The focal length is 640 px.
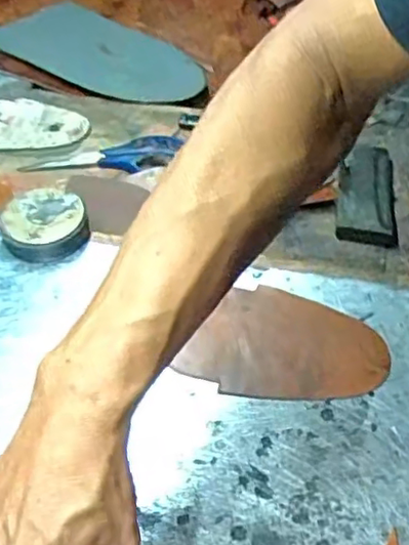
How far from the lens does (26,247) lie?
56.3 centimetres

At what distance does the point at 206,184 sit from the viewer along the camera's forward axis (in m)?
0.330

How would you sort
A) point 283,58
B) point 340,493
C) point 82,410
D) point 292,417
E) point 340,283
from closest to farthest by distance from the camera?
point 82,410, point 283,58, point 340,493, point 292,417, point 340,283

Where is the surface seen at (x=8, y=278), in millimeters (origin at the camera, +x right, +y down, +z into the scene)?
(-170, 5, 557)

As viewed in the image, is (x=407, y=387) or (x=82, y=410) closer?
(x=82, y=410)

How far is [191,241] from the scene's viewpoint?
32.2cm

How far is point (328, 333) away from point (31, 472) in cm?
27.6

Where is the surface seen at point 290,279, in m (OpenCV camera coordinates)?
(0.071, 0.006, 0.537)

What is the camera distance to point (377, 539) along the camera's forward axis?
38.2 cm

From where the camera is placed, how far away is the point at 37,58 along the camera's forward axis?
0.865 metres

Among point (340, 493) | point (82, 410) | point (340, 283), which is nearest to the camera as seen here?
point (82, 410)

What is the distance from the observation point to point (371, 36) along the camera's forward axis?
305mm

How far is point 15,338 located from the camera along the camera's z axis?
20.01 inches

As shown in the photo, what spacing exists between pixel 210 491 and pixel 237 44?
0.671 metres

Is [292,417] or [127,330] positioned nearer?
[127,330]

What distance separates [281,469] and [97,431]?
17.0 cm

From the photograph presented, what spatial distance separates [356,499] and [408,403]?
0.084m

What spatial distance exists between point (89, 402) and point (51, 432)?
0.023 metres

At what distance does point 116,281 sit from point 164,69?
2.085 ft

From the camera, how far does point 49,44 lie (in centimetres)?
88.8

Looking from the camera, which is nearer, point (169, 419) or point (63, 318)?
point (169, 419)

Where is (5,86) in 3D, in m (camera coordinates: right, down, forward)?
(-0.244, -0.227, 0.812)

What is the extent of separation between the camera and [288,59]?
33.1 cm
